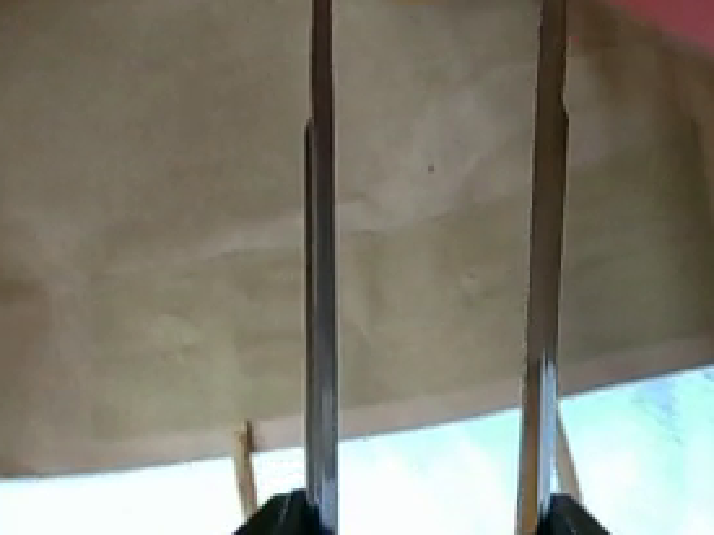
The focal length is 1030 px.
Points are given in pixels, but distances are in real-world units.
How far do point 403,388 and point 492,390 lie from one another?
2.5cm

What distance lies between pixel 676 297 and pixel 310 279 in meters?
0.10

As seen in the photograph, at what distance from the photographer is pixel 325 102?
27.1 centimetres

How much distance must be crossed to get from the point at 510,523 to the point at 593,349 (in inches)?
2.18

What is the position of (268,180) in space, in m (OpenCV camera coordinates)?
(-0.023, -0.023, 0.280)

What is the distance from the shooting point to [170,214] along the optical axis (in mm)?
286

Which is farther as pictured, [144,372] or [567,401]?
[144,372]

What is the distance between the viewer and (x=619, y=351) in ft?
0.78

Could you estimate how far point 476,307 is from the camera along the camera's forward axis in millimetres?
257

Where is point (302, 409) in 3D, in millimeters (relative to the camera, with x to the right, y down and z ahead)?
(-15, 39, 283)

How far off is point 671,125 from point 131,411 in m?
0.16

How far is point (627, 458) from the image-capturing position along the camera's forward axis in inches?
9.66

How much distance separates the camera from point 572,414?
0.823ft

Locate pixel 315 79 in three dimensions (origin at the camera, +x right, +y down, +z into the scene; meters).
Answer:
(-0.010, -0.048, 0.271)

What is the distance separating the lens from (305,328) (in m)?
0.28

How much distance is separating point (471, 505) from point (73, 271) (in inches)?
4.95

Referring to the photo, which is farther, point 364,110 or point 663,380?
point 364,110

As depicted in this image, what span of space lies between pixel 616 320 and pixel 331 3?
0.11m

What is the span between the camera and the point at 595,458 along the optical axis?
0.25 meters

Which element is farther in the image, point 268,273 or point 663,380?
point 268,273

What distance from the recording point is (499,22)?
24.5 centimetres
